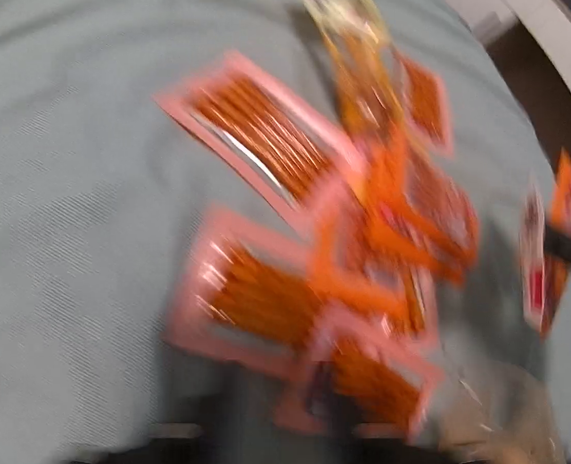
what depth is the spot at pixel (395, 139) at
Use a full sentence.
From the lens, the spot at pixel (395, 139) is about 18.9 cm away.

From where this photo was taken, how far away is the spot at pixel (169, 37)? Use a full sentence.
In this image, the depth of the spot at pixel (169, 37) is roughly 16.0 cm.

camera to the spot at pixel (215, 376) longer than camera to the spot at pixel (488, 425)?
Nope.

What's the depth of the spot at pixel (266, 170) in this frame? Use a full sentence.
The distance between the lens and the spot at pixel (266, 170) is 15.5 cm.

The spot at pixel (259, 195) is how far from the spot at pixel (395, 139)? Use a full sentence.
The spot at pixel (395, 139) and the spot at pixel (259, 195) are 10.0 cm apart.

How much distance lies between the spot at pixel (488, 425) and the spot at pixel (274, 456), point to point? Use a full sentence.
The Euclidean distance from the spot at pixel (488, 425) to the spot at pixel (274, 456) measures 17.7 cm.

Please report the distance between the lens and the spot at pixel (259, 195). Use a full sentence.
In this image, the depth of the spot at pixel (259, 195) is roughly 14.9 cm.

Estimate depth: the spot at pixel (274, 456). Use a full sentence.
The spot at pixel (274, 456) has a depth from the camera of 11.6 cm.

